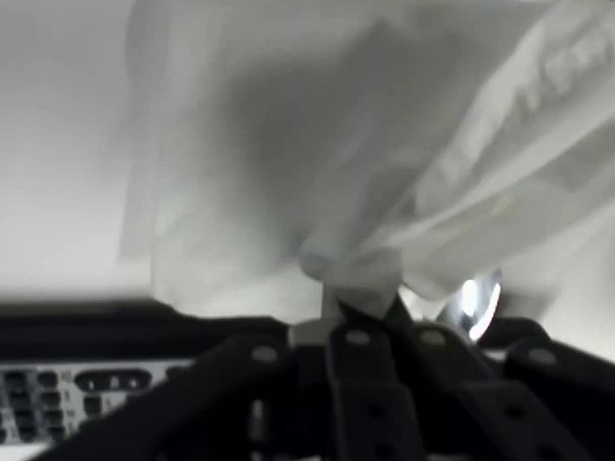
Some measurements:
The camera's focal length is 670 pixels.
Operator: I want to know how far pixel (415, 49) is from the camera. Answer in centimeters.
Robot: Its depth is about 14.0 centimeters.
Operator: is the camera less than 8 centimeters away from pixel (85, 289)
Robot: No.
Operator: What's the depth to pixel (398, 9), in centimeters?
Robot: It's roughly 13.6 centimeters from the lens.
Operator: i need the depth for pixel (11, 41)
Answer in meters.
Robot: The camera is 0.124 meters from pixel (11, 41).
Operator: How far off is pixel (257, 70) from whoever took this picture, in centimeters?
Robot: That's 13.9 centimeters.
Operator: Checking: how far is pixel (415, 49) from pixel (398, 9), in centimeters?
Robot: About 0.9 centimeters apart.
